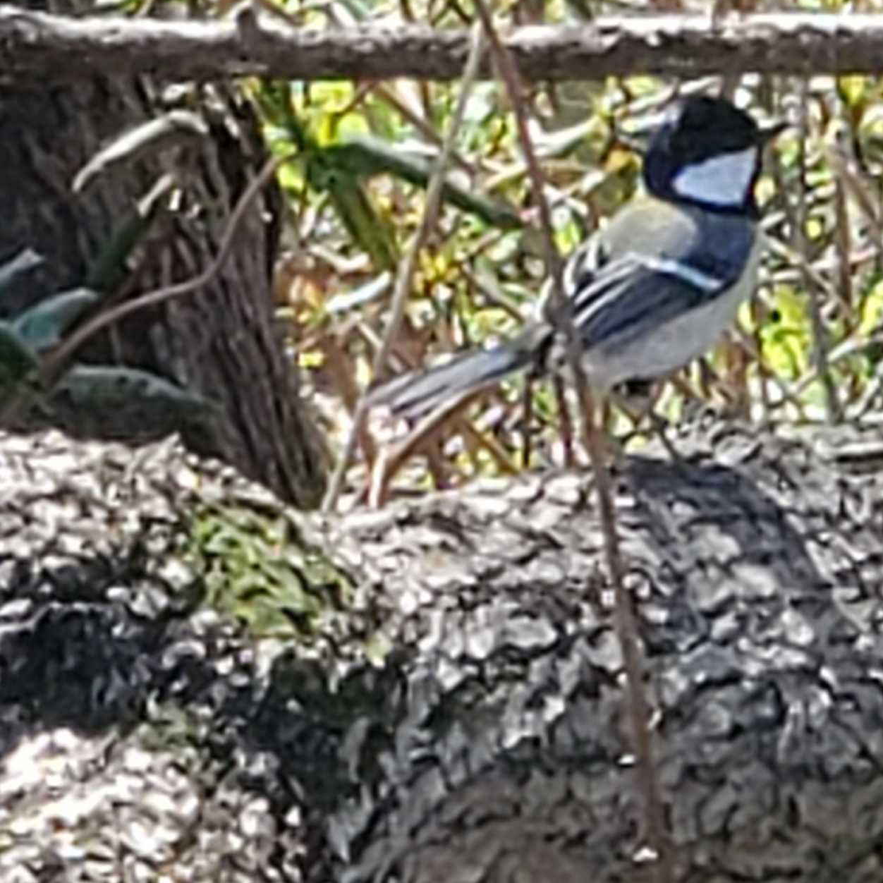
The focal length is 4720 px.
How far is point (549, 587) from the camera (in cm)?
112.5
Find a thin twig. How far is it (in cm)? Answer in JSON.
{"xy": [162, 291], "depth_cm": 134.7}
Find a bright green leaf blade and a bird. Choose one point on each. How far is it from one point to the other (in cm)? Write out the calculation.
Bright green leaf blade: at (416, 175), depth ≈ 140.5 cm
Bird: at (634, 275), depth ≈ 144.7 cm
Gap in the image plane ≈ 7.3 cm
Depth gap = 144.7 − 140.5 = 4.2 cm
Straight-line distance = √(gap in the image plane² + depth gap²) = √(7.3² + 4.2²) = 8.4 cm
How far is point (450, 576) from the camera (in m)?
1.122
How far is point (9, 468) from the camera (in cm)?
111.9
